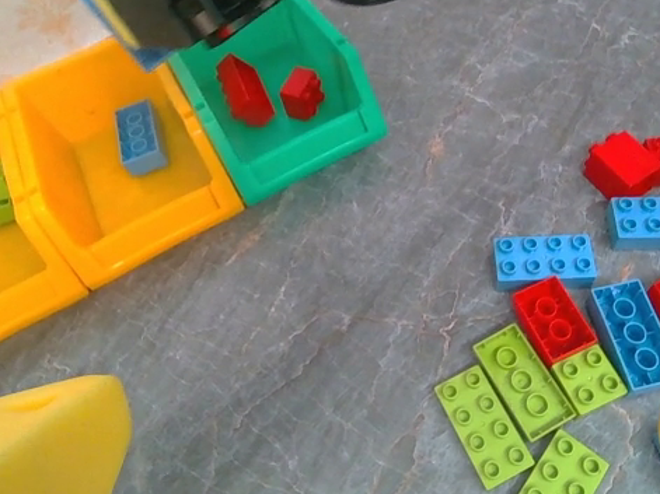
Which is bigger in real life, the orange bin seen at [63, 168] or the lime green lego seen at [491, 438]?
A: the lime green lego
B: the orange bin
B
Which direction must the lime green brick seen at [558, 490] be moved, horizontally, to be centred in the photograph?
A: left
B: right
A
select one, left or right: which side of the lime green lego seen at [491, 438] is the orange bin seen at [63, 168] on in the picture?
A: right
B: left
B
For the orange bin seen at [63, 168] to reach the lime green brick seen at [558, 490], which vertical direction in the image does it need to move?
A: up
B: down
B
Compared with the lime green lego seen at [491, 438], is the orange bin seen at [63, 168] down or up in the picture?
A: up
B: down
A
